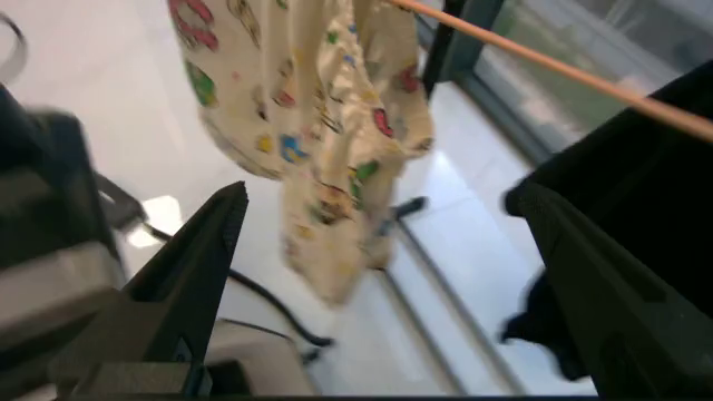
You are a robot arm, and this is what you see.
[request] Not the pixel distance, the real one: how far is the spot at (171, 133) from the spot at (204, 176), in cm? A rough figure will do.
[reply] 26 cm.
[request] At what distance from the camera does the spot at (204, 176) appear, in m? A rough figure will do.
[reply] 1.27 m.
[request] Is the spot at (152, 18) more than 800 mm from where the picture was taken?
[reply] Yes.
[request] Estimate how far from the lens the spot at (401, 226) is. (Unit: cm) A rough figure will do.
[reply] 126 cm.
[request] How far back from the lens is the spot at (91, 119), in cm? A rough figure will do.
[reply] 135 cm.
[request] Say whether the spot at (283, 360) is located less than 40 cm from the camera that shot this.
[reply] No.
